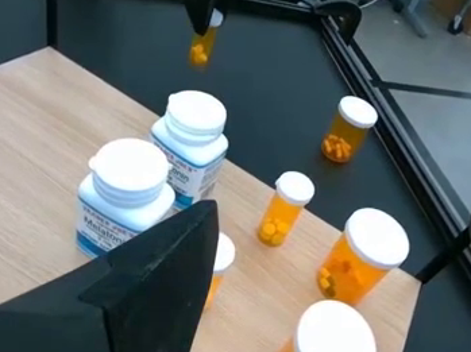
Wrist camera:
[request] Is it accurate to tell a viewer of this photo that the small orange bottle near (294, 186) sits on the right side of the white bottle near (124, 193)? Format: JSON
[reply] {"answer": "yes"}
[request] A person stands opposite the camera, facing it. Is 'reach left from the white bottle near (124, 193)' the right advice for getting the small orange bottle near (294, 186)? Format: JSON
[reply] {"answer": "yes"}
